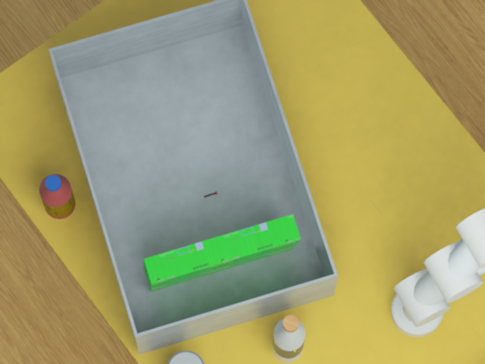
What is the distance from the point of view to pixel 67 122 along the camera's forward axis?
13.367 ft

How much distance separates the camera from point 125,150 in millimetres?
4055

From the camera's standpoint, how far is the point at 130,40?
4.016 meters

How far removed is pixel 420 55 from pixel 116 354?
1.065m

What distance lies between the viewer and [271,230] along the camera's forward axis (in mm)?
3797

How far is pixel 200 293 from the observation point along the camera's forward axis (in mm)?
3975

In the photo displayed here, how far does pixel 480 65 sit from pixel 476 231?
5.009 ft

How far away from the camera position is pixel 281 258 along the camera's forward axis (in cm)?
399.5

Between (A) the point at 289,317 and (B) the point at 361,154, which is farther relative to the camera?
(B) the point at 361,154

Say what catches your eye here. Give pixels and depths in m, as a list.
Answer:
- box [221,252]: 3.787 m

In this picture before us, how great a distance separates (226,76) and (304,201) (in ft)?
1.084

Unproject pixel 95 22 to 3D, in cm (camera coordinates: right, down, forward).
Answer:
(-30.1, -32.7, 413.4)

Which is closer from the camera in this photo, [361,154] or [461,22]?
[361,154]

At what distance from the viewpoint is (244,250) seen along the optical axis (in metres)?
3.789

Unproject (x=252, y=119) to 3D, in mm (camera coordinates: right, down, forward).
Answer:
(21, -126, 4074)

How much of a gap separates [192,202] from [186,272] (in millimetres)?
280

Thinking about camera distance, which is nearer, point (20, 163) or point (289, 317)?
point (289, 317)

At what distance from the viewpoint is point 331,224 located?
4018mm
